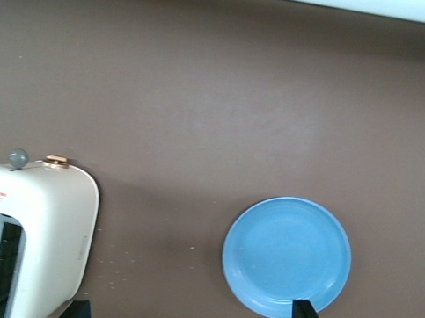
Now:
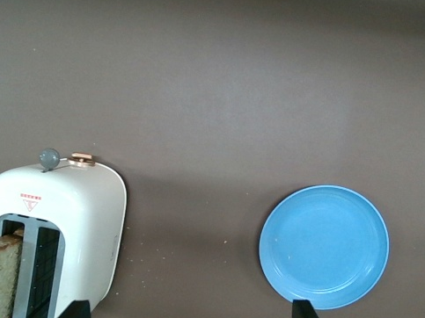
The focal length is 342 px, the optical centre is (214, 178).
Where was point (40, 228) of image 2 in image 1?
[6, 224]
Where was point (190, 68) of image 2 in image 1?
[165, 80]
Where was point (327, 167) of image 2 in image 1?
[293, 180]
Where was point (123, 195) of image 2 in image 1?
[94, 197]
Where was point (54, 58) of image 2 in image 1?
[38, 65]
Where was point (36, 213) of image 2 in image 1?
[1, 209]
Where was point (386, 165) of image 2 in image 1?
[351, 180]
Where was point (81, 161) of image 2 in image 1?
[55, 163]
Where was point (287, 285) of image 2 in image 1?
[250, 294]
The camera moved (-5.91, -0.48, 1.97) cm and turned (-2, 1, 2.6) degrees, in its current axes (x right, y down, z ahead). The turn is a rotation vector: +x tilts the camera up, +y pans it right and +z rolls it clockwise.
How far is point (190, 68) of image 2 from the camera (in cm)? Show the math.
Same point in image 1: (165, 80)
Lens distortion: small
Without the rotation = (165, 80) rotated by (2, -1, -2.6) degrees = (154, 69)
Shift in x = 154 - 190 = -36 px
Pixels from centre = 154 - 214 = -60 px
Depth = (focal length * move right - pixels from centre * move ahead) / shift = (342 * (-5.91) - (-60) * 1.97) / (-36) = (-2021.22 - (-118.2)) / (-36) = -1903.02 / (-36) = 52.9 cm
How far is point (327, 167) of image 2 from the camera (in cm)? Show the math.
Same point in image 1: (293, 180)
Lens distortion: small
Without the rotation = (293, 180) rotated by (2, -1, -2.6) degrees = (287, 165)
Shift in x = 287 - 327 = -40 px
Pixels from centre = 287 - 214 = 73 px
Depth = (focal length * move right - pixels from centre * move ahead) / shift = (342 * (-5.91) - 73 * 1.97) / (-40) = (-2021.22 - 143.81) / (-40) = -2165.03 / (-40) = 54.1 cm
